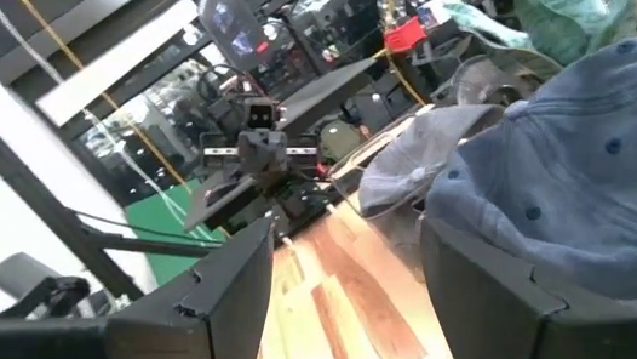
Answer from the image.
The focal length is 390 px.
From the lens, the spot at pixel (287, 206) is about 80.8cm away.
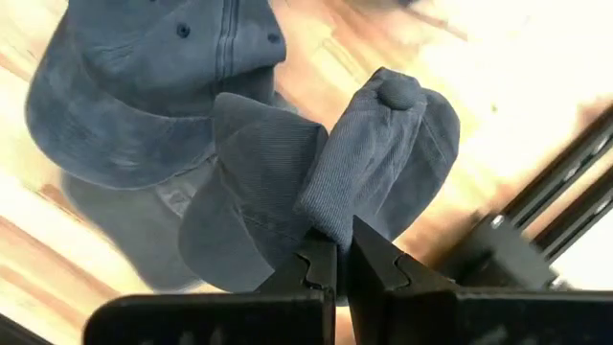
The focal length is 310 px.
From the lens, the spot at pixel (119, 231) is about 30.5cm away.
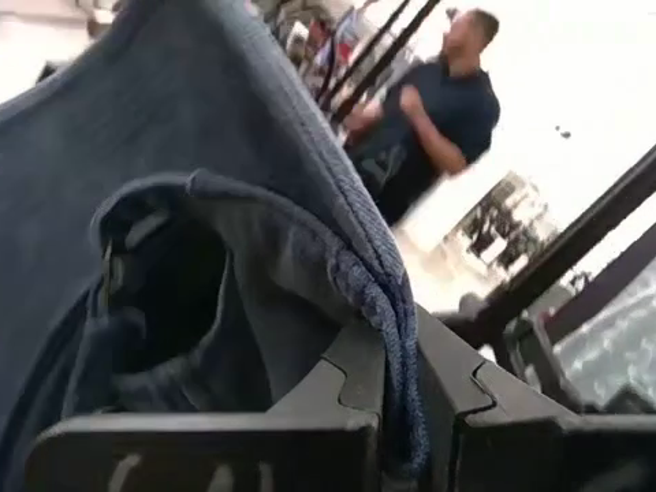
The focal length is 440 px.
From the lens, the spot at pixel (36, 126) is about 16.9cm away.
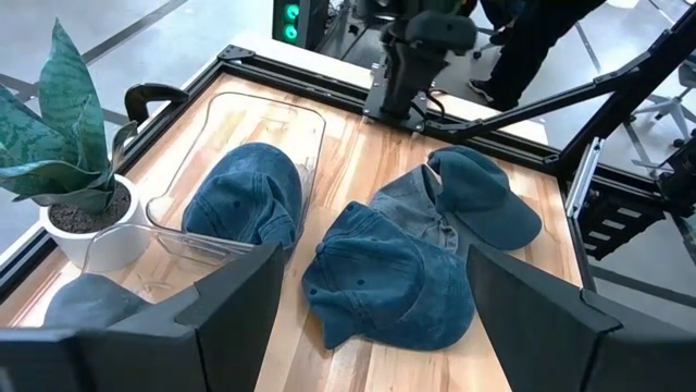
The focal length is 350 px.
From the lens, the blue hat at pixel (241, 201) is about 44.4cm away.
